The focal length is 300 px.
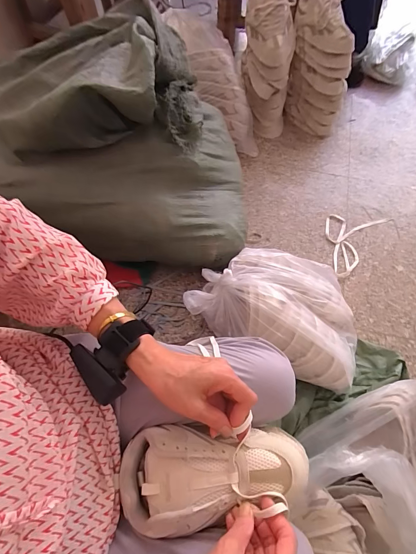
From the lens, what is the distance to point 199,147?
757 millimetres

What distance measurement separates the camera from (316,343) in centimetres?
64.1

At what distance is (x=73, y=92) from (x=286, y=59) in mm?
778

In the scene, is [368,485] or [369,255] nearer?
[368,485]

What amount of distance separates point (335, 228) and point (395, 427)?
664 millimetres

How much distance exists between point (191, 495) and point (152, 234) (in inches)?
22.60

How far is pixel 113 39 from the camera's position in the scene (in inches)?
28.44

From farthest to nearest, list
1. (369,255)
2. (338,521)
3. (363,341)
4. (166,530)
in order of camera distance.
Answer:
(369,255) → (363,341) → (338,521) → (166,530)

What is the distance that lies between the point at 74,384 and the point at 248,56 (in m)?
1.189

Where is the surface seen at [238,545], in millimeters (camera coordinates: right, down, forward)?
(29, 251, 248)

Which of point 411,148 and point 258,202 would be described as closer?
point 258,202

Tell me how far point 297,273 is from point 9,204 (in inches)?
24.85

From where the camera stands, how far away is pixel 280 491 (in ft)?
1.002

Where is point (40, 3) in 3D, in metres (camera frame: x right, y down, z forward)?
(-0.434, -0.711, 0.913)

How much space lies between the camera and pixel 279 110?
1.153 m

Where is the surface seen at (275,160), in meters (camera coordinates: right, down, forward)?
(0.267, -0.437, 1.183)

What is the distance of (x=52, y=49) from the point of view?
0.739m

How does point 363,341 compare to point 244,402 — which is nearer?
point 244,402

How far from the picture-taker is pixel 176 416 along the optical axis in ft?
1.200

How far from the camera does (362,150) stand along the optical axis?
1.217 m

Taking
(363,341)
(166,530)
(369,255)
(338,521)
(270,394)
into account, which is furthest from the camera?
(369,255)

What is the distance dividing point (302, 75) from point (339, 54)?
13.0 centimetres

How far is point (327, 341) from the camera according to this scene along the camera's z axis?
2.131ft
